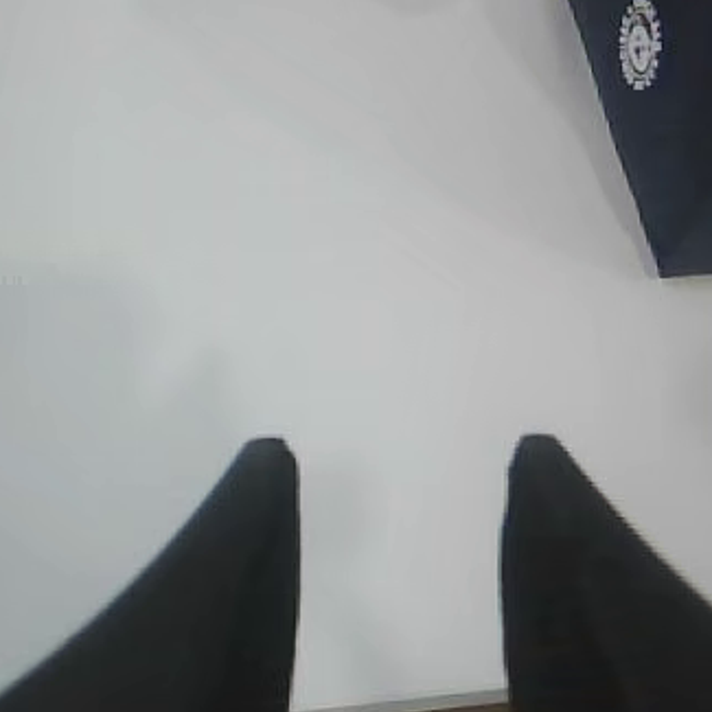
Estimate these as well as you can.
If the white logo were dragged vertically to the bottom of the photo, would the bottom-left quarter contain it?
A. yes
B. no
B.
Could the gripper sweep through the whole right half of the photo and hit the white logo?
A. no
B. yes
B.
